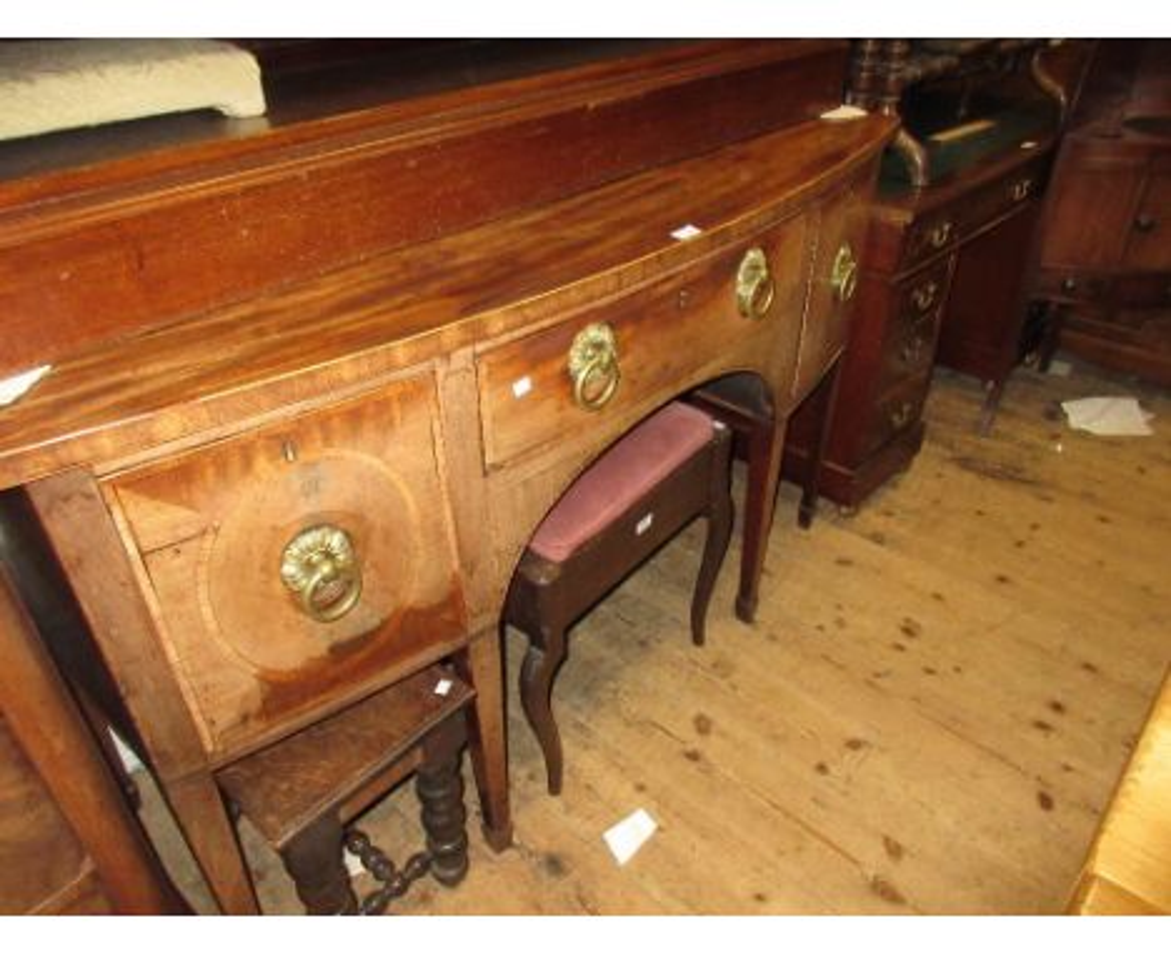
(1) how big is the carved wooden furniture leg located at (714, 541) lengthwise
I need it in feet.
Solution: The longest measurement of the carved wooden furniture leg located at (714, 541) is around 1.4 ft.
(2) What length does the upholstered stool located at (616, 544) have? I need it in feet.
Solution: End to end, the upholstered stool located at (616, 544) spans about 1.8 ft.
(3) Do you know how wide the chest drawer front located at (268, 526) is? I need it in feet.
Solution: Width-wise, the chest drawer front located at (268, 526) comes in at 1.5 ft.
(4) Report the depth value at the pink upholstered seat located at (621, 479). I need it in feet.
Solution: In camera coordinates, the pink upholstered seat located at (621, 479) has a depth of 6.3 ft.
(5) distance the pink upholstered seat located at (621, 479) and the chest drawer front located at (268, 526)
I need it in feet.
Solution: The estimated distance from the chest drawer front located at (268, 526) to the pink upholstered seat located at (621, 479) is 2.4 ft.
